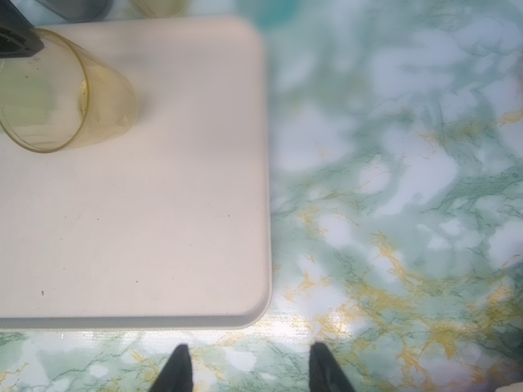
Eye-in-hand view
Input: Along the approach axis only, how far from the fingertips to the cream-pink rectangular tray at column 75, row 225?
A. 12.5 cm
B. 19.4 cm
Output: B.
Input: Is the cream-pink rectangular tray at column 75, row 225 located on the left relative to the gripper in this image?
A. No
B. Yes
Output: B.
